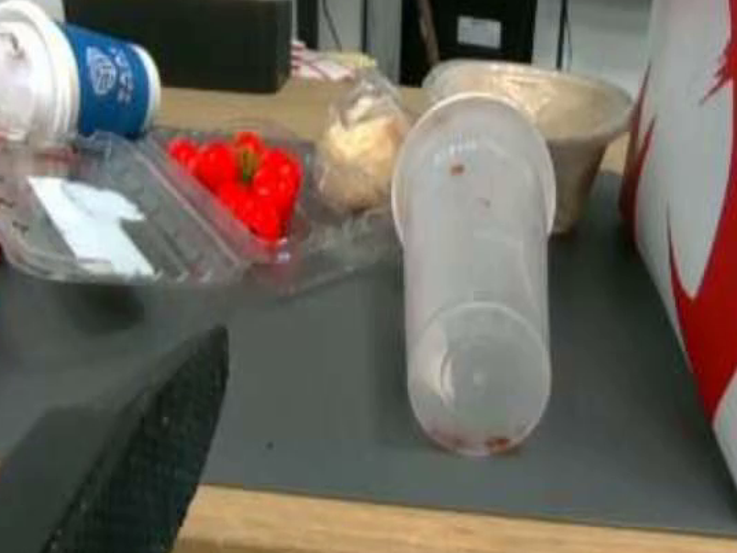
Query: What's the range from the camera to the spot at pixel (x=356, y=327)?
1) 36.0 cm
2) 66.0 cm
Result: 1) 36.0 cm
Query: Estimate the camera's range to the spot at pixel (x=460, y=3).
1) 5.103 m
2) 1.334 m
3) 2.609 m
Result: 3) 2.609 m
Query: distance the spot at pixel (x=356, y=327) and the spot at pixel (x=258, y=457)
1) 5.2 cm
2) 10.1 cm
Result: 2) 10.1 cm
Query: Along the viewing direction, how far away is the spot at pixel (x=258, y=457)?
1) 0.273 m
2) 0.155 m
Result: 1) 0.273 m
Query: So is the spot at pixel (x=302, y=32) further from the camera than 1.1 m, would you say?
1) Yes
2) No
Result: 1) Yes
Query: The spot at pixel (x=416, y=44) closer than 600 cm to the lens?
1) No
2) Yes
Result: 2) Yes
